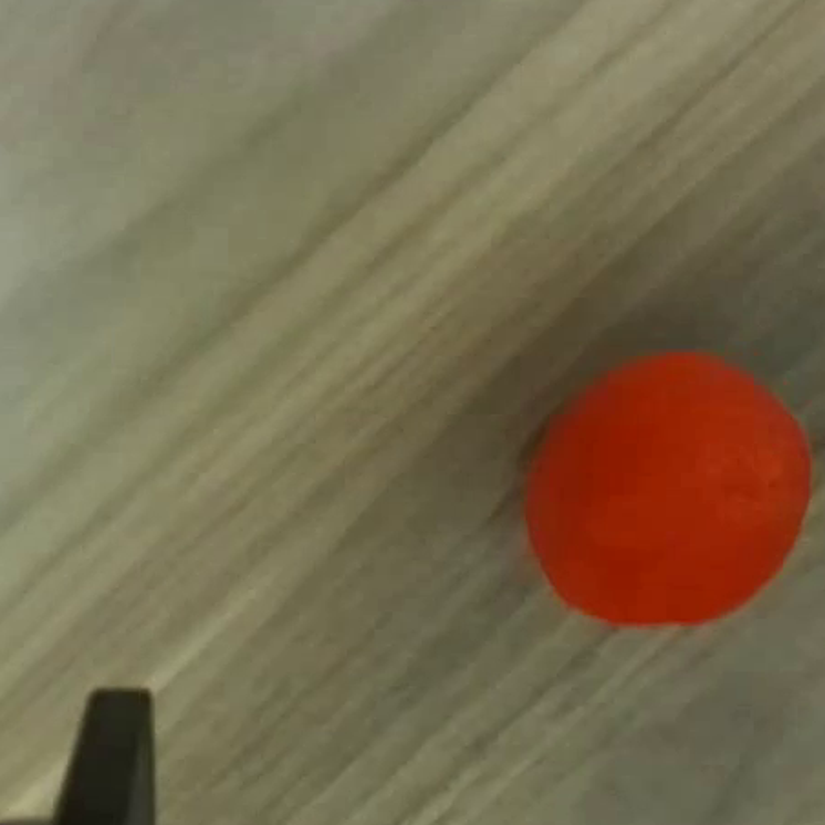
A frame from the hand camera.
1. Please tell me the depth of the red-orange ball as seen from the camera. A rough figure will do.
20 cm.
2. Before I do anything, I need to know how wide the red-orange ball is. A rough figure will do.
4 cm.
